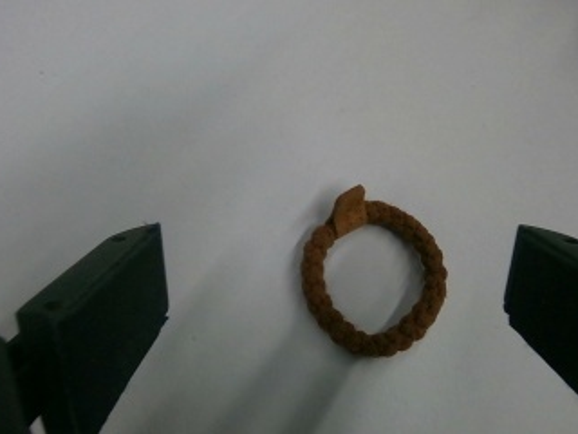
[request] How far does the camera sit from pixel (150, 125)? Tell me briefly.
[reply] Approximately 14.6 cm.
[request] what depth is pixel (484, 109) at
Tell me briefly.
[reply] Roughly 18.6 cm from the viewpoint.
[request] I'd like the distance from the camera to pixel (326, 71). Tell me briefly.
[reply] Approximately 17.2 cm.
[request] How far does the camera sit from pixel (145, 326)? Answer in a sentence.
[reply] The camera is 8.6 cm from pixel (145, 326).
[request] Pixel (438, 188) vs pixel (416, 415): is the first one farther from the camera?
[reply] Yes.
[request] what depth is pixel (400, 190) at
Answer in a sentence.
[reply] Pixel (400, 190) sits about 16.0 cm away.
